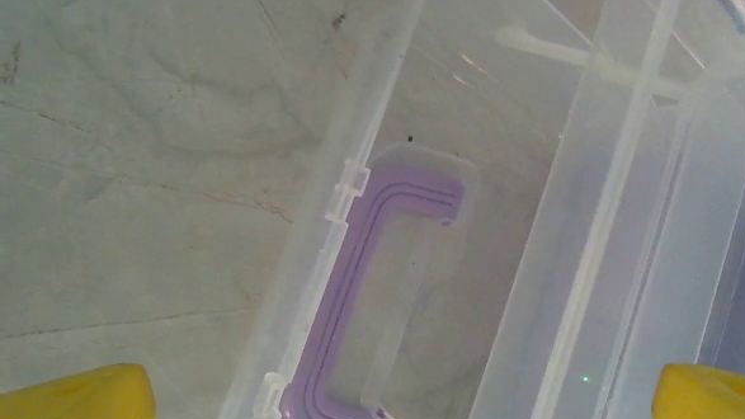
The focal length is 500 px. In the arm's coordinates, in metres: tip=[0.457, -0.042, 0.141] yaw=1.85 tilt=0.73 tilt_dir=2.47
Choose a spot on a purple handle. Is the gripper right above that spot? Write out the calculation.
Purple handle: pixel (339, 301)
Spot straight below the gripper: (217, 283)
Offset right in the image ≈ 0.051 m
Offset up in the image ≈ -0.015 m
Image right, in the arm's axes = (cos(yaw), sin(yaw)) = (cos(1.85), sin(1.85)) = (-0.276, 0.961)
Image up, in the arm's axes = (-sin(yaw), cos(yaw)) = (-0.961, -0.276)
Move = offset right × image right + offset up × image up = 0.051 × (-0.276, 0.961) + (-0.015) × (-0.961, -0.276) = (0.000, 0.053) m
New position = tip + move = (0.457, -0.042) + (0.000, 0.053) = (0.457, 0.011) m
Distance to move = √(0.000² + 0.053²) = 0.053 m
Lined up (within 0.02 m)? 0.053 ≥ 0.02, so no
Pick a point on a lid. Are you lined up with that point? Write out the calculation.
Lid: pixel (508, 151)
Spot straight below the gripper: (217, 283)
Offset right in the image ≈ 0.152 m
Offset up in the image ≈ 0.052 m
Image right, in the arm's axes = (cos(yaw), sin(yaw)) = (cos(1.85), sin(1.85)) = (-0.276, 0.961)
Image up, in the arm's axes = (-sin(yaw), cos(yaw)) = (-0.961, -0.276)
Move = offset right × image right + offset up × image up = 0.152 × (-0.276, 0.961) + 0.052 × (-0.961, -0.276) = (-0.092, 0.132) m
New position = tip + move = (0.457, -0.042) + (-0.092, 0.132) = (0.365, 0.090) m
Distance to move = √((-0.092)² + 0.132²) = 0.161 m
Lined up (within 0.02 m)? 0.161 ≥ 0.02, so no
